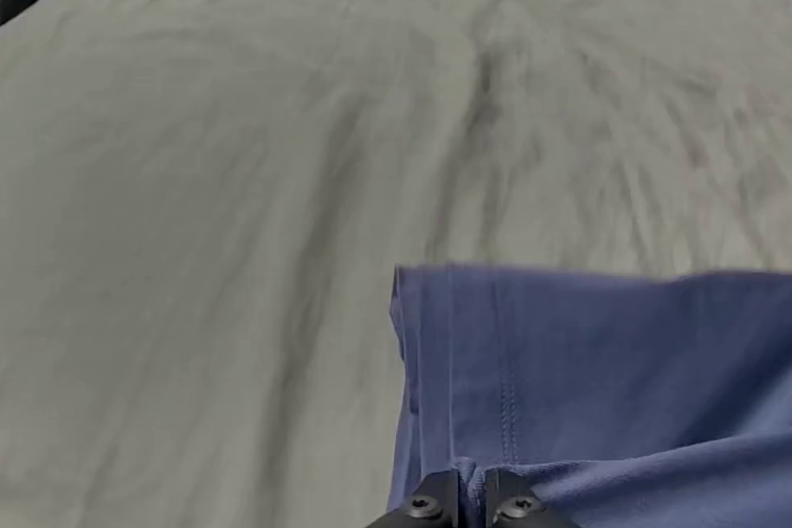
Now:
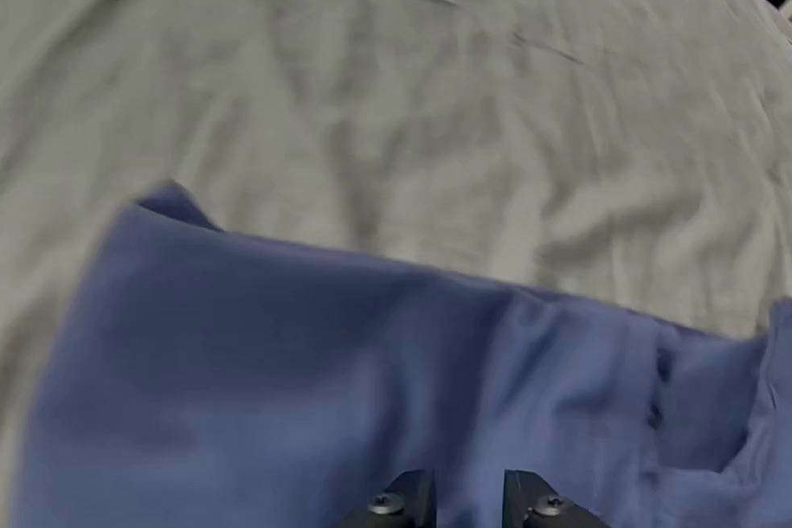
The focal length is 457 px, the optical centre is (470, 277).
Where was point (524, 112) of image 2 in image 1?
[790, 164]
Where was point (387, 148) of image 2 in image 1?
[741, 195]
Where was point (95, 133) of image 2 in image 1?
[556, 188]
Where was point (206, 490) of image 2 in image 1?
[756, 413]
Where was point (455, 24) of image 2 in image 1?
[720, 105]
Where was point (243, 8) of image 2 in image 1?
[593, 99]
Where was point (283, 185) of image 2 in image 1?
[703, 222]
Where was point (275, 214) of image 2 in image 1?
[710, 240]
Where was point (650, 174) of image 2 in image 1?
out of view
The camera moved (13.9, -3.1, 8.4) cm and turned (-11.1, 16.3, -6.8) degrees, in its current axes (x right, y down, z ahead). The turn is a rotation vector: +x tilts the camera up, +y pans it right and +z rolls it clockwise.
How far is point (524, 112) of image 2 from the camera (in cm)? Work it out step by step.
In image 1: (790, 164)
Lens distortion: too large to triangulate
Estimated depth ≈ 24.5 cm
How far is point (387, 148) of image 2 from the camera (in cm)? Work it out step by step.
In image 1: (741, 195)
Lens distortion: too large to triangulate
Estimated depth ≈ 19.5 cm
